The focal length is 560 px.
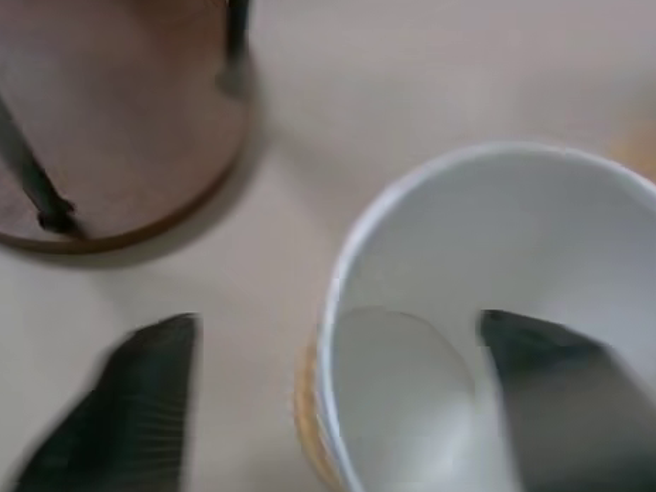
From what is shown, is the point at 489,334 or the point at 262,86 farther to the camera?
the point at 262,86

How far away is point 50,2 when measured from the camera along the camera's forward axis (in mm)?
167

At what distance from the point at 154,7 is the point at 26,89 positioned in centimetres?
4.8

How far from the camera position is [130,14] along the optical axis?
0.17m

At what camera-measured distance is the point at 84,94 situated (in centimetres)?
16.1

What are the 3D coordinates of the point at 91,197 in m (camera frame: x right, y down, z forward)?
(-0.066, -0.014, 0.151)

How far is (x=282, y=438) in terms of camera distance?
0.14m

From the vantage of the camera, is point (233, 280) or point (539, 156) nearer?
point (539, 156)

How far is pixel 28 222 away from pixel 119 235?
24mm

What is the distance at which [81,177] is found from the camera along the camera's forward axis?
0.15 m

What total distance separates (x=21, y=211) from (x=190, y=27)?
78 millimetres

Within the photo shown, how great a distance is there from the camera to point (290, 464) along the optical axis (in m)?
0.14

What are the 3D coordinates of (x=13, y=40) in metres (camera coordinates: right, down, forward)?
(-0.093, -0.061, 0.160)

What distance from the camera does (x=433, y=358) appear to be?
6.52 inches

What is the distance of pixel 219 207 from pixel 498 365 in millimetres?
104

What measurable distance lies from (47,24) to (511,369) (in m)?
0.16

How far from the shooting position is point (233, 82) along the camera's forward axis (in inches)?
6.89

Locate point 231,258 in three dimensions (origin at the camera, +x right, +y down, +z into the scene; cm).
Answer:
(-2.9, 0.4, 16.6)

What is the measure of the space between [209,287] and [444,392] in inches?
2.95

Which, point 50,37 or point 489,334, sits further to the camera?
point 50,37

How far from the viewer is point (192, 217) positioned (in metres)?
0.17
